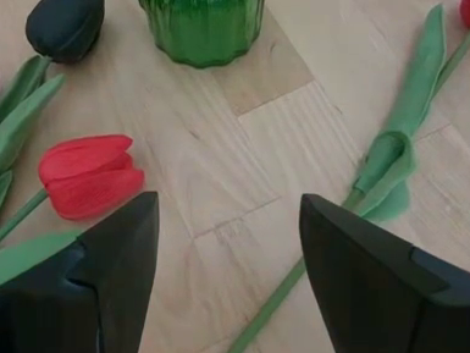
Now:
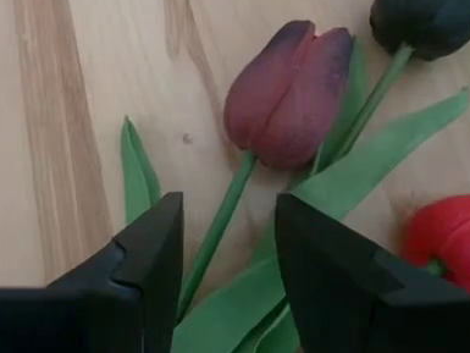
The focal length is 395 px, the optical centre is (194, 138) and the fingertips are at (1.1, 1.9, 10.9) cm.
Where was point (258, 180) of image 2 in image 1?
out of view
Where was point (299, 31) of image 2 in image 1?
out of view
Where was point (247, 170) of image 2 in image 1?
out of view
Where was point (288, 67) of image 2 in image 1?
out of view
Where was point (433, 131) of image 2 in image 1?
[37, 105]
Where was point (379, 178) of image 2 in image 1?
[9, 140]
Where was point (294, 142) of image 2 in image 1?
out of view
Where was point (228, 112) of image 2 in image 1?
out of view
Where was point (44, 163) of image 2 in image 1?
out of view
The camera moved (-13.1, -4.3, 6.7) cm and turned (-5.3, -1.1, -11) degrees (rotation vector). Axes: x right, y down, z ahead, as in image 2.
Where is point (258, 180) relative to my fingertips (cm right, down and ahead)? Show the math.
Match in image 1: out of view, so can't triangulate
Estimated depth ≈ 13.4 cm
Right of the camera = (x - centre x) * depth / focal length = (258 - 194) * 13.4 / 395 = 2.2 cm
Down from the camera = (y - centre y) * depth / focal length = (180 - 138) * 13.4 / 395 = 1.4 cm
From the fingertips = (right, down, depth) - fingertips = (2.2, 1.4, 13.4) - (1.1, 1.9, 10.9) = (1.1, -0.5, 2.5) cm
Between the fingers? no
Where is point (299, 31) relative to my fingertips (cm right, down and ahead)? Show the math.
Match in image 1: out of view, so can't triangulate
Estimated depth ≈ 11.6 cm
Right of the camera = (x - centre x) * depth / focal length = (299 - 194) * 11.6 / 395 = 3.1 cm
Down from the camera = (y - centre y) * depth / focal length = (31 - 138) * 11.6 / 395 = -3.1 cm
From the fingertips = (right, down, depth) - fingertips = (3.1, -3.1, 11.6) - (1.1, 1.9, 10.9) = (2.0, -5.0, 0.7) cm
Between the fingers? no
